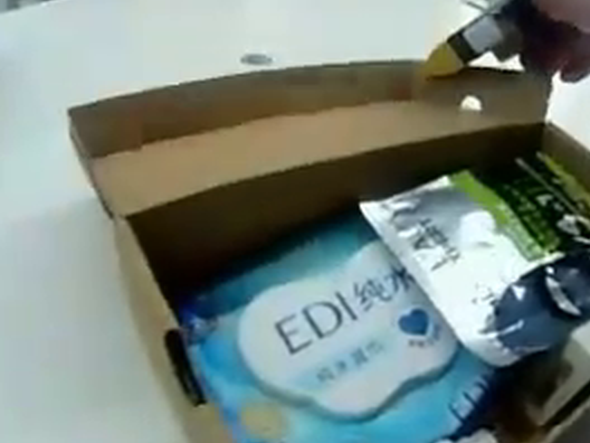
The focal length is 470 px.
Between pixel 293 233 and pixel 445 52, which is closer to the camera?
pixel 293 233

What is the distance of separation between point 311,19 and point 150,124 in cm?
53.2

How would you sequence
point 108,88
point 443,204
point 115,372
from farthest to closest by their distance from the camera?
point 108,88
point 443,204
point 115,372

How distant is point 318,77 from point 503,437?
260mm

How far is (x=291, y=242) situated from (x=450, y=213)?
0.086 m

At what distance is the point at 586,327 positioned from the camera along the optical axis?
7.52 inches

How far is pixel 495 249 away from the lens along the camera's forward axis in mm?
226

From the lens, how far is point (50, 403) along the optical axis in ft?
0.666

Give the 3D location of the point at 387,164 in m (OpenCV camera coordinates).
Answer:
(0.049, -0.031, 0.246)

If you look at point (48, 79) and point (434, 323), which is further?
point (48, 79)

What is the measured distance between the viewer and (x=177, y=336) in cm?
14.2

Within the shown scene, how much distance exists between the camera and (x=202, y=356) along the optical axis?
0.655 ft

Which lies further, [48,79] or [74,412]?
[48,79]

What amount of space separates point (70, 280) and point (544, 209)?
29.1 centimetres

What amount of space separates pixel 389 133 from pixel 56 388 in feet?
0.732

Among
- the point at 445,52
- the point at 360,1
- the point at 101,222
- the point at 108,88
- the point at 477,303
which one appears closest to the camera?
the point at 477,303

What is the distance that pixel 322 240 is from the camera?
23.9cm

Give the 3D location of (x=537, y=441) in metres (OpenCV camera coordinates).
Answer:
(0.132, 0.111, 0.207)

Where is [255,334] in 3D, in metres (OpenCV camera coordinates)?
(-0.017, 0.050, 0.205)

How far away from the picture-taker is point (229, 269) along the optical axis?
227mm

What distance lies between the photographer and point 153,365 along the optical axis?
0.751ft

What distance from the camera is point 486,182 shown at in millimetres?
267

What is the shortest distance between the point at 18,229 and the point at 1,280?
5.0cm
